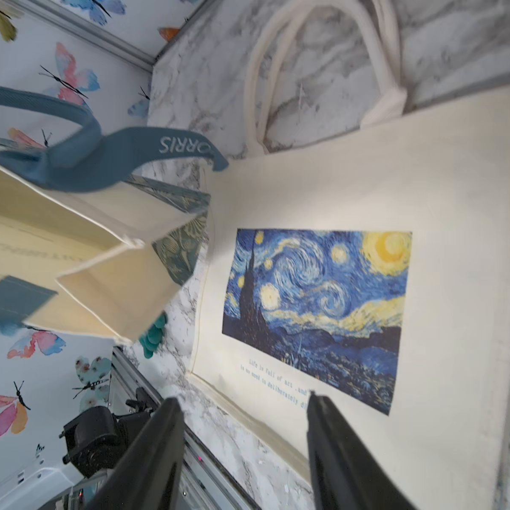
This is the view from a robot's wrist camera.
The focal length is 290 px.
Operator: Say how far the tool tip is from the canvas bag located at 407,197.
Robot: approx. 22.5 cm
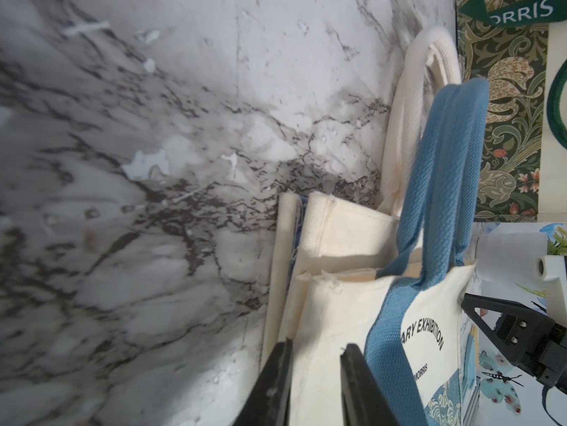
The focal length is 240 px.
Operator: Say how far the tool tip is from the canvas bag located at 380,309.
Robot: approx. 5.7 cm
